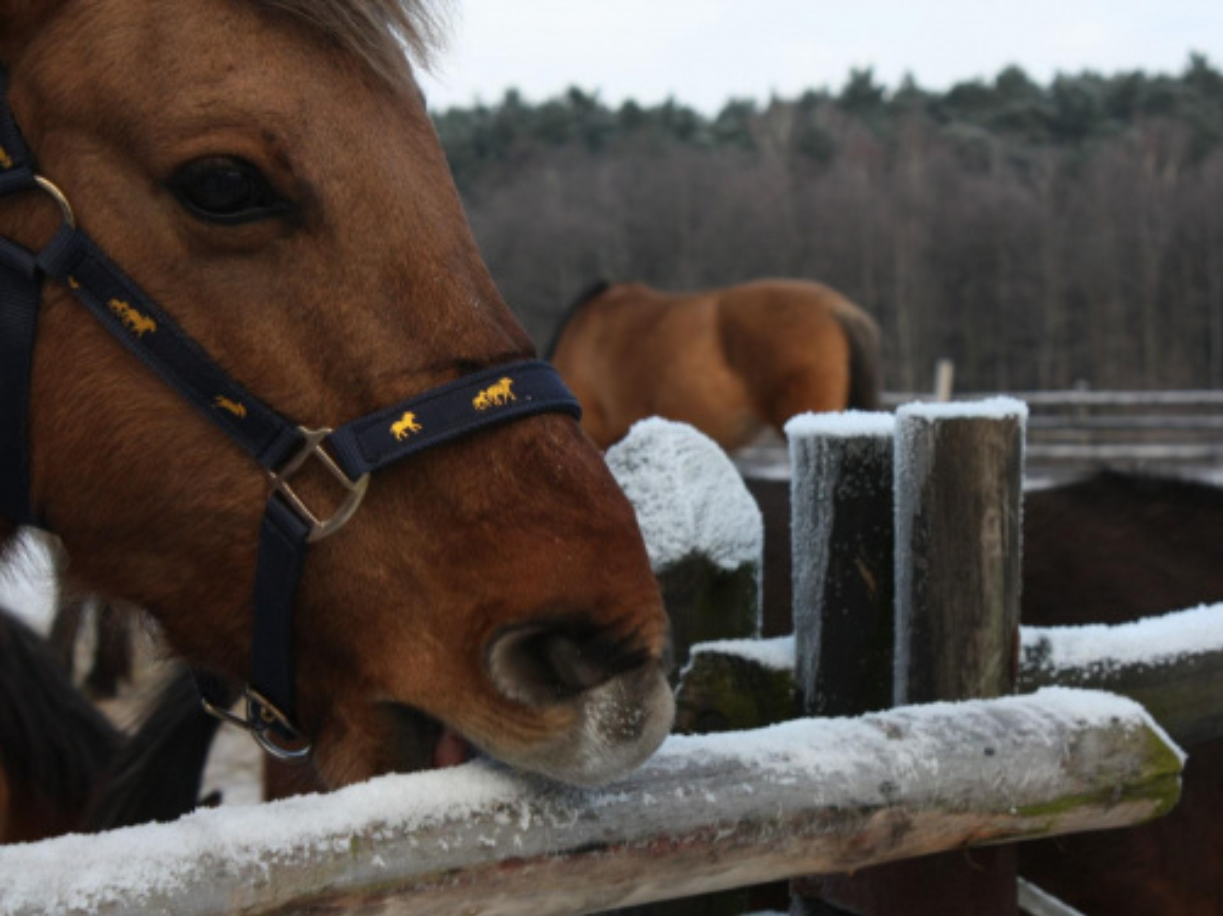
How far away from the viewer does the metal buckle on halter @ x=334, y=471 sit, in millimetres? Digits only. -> 1083
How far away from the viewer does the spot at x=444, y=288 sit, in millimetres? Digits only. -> 1107
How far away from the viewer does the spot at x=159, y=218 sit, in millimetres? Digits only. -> 1097
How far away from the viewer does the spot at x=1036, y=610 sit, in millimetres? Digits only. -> 1541
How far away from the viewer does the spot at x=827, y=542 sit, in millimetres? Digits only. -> 1290
